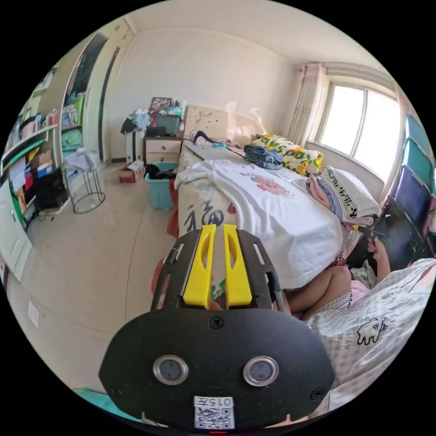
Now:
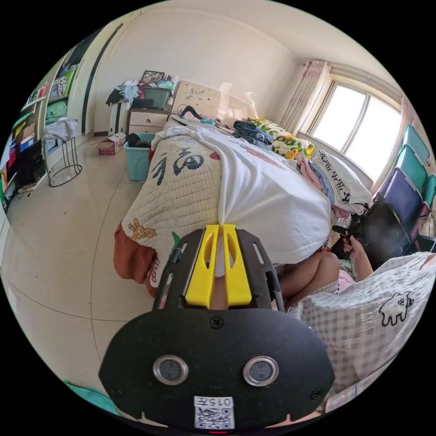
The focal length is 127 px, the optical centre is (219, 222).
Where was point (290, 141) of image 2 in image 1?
[299, 155]
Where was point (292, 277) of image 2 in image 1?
[304, 293]
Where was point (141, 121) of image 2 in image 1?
[156, 148]
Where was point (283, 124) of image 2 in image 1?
[291, 136]
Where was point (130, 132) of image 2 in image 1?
[148, 161]
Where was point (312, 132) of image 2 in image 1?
[320, 139]
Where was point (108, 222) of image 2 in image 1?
[137, 248]
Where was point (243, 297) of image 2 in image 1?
on the gripper
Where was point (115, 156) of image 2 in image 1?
[135, 183]
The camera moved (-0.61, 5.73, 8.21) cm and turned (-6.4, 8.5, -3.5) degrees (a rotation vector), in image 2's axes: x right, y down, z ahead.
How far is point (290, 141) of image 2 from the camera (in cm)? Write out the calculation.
In image 1: (299, 155)
Lens distortion: too large to triangulate
Depth by eye ≈ 125.1 cm
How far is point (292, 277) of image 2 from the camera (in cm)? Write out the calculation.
In image 1: (304, 293)
Lens distortion: too large to triangulate
Depth by eye ≈ 47.0 cm
